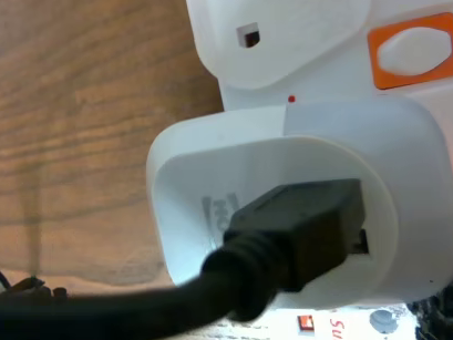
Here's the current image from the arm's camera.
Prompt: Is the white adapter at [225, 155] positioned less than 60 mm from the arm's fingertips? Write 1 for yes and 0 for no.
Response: 1

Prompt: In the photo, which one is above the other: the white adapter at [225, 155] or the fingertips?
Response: the white adapter at [225, 155]

